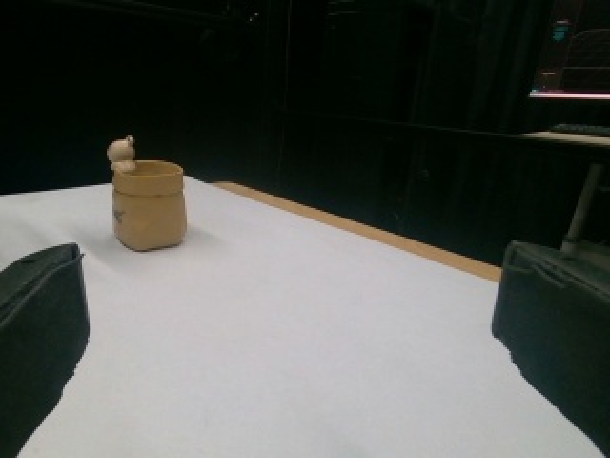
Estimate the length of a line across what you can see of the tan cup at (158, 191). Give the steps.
True size ≈ 6.8 cm
Edge pixels: (113, 195), (183, 189)
Size in pixels = √((183 - 113)² + (195 - 189)²) = 70 px
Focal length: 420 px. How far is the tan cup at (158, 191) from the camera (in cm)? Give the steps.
Distance = focal length × true size / size in pixels = 420 × 6.8 / 70 = 40.8 cm
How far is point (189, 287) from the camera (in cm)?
34.6
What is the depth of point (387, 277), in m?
0.387
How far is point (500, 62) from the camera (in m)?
1.518
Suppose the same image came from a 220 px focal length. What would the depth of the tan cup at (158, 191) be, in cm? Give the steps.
Distance = focal length × true size / size in pixels = 220 × 6.8 / 70 = 21.4 cm
